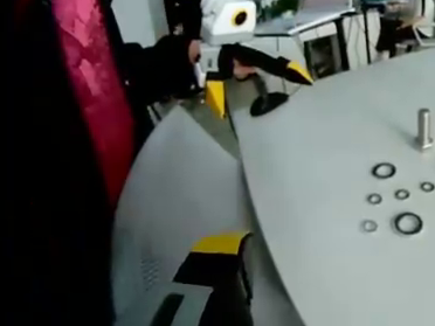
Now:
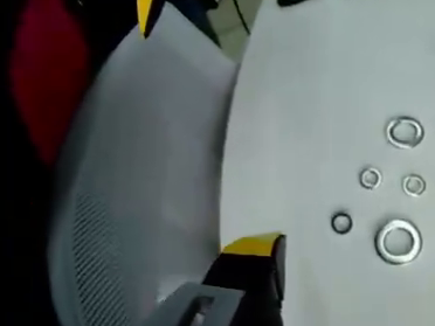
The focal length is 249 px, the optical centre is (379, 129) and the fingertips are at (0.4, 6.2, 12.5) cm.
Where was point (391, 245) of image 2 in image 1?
[404, 226]
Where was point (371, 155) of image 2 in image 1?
[368, 189]
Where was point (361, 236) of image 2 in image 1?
[384, 228]
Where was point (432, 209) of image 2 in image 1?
[419, 202]
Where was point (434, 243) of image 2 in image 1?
[430, 219]
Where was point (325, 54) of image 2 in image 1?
[309, 142]
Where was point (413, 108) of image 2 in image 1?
[382, 157]
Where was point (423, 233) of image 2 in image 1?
[421, 215]
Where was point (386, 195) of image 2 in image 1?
[388, 204]
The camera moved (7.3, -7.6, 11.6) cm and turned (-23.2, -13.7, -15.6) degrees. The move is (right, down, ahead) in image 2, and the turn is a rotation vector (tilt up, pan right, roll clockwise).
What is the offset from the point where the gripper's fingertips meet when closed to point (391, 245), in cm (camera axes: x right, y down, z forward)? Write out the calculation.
Same point in image 1: (404, 226)
Lens distortion: large, but it mostly cancels out here
With the camera's turn undone = (404, 226) rotated by (23.2, 13.7, 15.6) degrees = (449, 134)
Shift in y = 134 − 245 = -111 px
Pixels from centre = 134 − 129 = 5 px
Depth = (focal length × move down − pixels from centre × move ahead) ÷ shift = (249 × (-7.6) − 5 × 11.6) ÷ (-111) = (-1892.4 − 58) ÷ (-111) = -1950.4 ÷ (-111) = 17.6 cm
Right of the camera ≈ 0.9 cm
Down from the camera ≈ 8.9 cm
From the fingertips = (right, down, depth) − fingertips = (0.9, 8.9, 17.6) − (0.4, 6.2, 12.5) = (0.5, 2.7, 5.1) cm
Is that point where the fingertips would close? no
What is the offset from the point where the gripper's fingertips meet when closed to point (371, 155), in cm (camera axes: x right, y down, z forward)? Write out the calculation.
Same point in image 1: (368, 189)
Lens distortion: small
With the camera's turn undone = (368, 189) rotated by (23.2, 13.7, 15.6) degrees = (426, 91)
Shift in y = 91 − 155 = -64 px
Pixels from centre = 91 − 129 = -38 px
Depth = (focal length × move down − pixels from centre × move ahead) ÷ shift = (249 × (-7.6) − (-38) × 11.6) ÷ (-64) = (-1892.4 − (-440.8)) ÷ (-64) = -1451.6 ÷ (-64) = 22.7 cm
Right of the camera = (x − centre x) × depth ÷ focal length = (371 − 379) × 22.7 ÷ 249 = -0.7 cm
Down from the camera = (y − centre y) × depth ÷ focal length = (155 − 129) × 22.7 ÷ 249 = 2.4 cm
From the fingertips = (right, down, depth) − fingertips = (-0.7, 2.4, 22.7) − (0.4, 6.2, 12.5) = (-1.1, -3.8, 10.2) cm
Is that point where the fingertips would close? no
